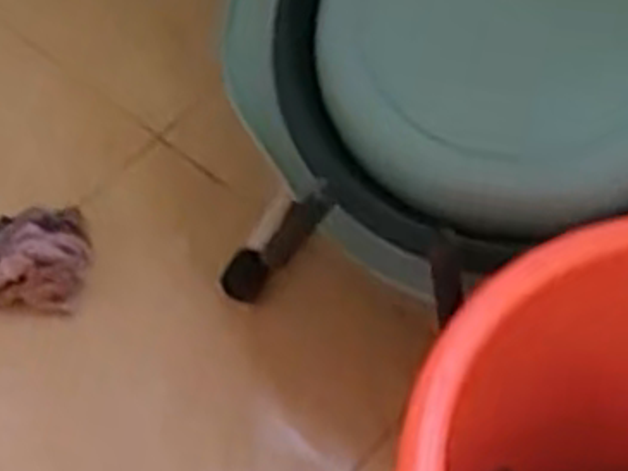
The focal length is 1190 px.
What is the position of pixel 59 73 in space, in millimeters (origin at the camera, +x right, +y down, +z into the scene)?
(-220, -141, 1019)

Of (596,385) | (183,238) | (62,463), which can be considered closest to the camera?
(596,385)

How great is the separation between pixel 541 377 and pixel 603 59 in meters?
0.20

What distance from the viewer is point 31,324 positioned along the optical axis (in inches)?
34.74

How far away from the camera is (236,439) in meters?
0.86

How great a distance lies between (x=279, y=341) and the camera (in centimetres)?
89.6

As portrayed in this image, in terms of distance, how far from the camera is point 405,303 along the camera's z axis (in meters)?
0.90

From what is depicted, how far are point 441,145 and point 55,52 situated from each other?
0.43m

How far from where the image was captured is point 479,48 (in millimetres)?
755

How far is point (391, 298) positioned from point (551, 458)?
187 mm

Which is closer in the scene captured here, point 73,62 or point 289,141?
point 289,141

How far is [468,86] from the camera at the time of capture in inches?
29.45

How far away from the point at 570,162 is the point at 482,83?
0.237ft

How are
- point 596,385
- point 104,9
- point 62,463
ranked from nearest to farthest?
point 596,385
point 62,463
point 104,9

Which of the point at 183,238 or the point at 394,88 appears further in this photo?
the point at 183,238

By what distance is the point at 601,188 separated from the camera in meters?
0.74

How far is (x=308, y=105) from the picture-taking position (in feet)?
2.51

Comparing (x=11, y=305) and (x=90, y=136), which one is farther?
(x=90, y=136)

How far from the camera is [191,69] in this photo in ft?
3.27

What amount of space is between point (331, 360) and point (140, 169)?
0.23 meters

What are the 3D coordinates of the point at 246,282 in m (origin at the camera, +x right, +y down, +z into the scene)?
(-0.051, 0.036, 0.901)

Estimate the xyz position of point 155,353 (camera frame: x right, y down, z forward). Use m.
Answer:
(-0.118, 0.088, 0.886)

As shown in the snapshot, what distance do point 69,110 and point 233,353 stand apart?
0.27 metres
